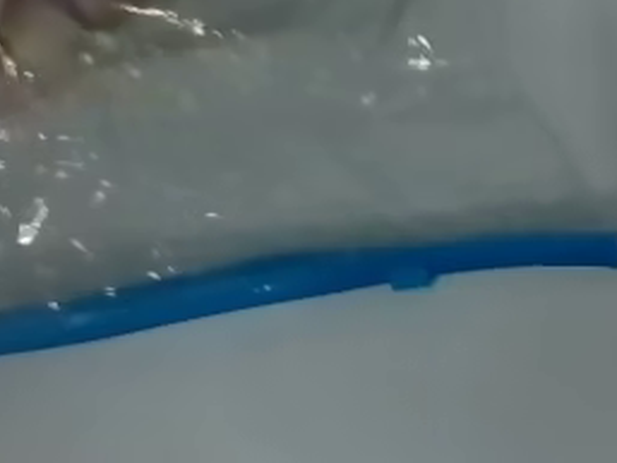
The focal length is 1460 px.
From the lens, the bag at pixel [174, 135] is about 37.0 centimetres away.
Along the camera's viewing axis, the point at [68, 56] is 38.5 centimetres out.
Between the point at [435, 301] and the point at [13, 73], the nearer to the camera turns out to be the point at [435, 301].
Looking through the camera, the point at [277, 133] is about 34.8 centimetres away.
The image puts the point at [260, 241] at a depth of 35.0 centimetres.
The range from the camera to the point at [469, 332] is 30.8 centimetres.
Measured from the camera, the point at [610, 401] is 28.4 centimetres away.
